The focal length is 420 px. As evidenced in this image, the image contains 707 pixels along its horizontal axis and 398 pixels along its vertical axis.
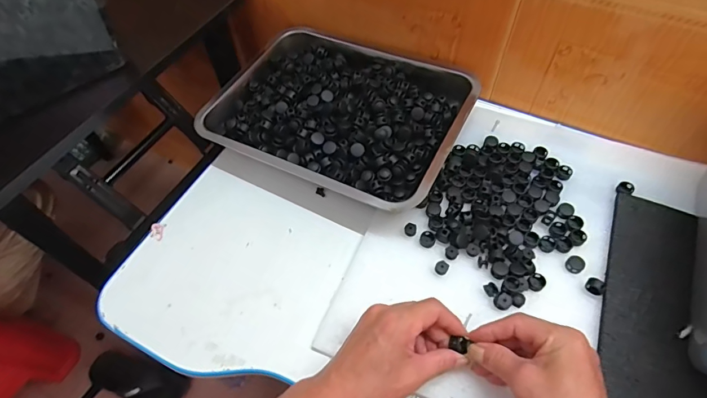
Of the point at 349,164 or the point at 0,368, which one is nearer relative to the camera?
the point at 349,164

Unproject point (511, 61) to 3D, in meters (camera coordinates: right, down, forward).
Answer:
(0.202, -0.177, 0.539)

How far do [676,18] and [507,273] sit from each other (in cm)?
30.9

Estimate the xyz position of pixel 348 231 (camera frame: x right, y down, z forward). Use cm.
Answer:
(-0.6, 3.8, 48.8)

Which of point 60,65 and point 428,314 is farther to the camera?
point 60,65

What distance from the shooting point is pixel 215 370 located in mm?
411

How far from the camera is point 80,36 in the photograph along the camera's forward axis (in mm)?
452

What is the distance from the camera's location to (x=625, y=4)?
0.437 metres

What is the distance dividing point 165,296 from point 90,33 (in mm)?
298

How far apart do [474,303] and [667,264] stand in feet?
0.673

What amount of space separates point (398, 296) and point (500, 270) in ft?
0.358

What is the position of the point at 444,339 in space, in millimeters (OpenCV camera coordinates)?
(84, 130, 388)

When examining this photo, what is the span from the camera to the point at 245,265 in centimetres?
47.4

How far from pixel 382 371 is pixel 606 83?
425 millimetres

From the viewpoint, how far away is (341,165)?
49.1 centimetres

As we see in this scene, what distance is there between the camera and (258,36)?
729mm

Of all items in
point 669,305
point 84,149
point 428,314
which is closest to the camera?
point 428,314

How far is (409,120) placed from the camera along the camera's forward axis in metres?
0.530

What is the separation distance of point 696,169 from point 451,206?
11.93 inches

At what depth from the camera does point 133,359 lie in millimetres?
1024

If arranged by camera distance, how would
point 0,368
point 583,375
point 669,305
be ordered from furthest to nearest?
point 0,368 → point 669,305 → point 583,375

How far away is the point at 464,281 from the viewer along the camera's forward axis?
438mm

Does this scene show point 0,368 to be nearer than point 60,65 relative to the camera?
No
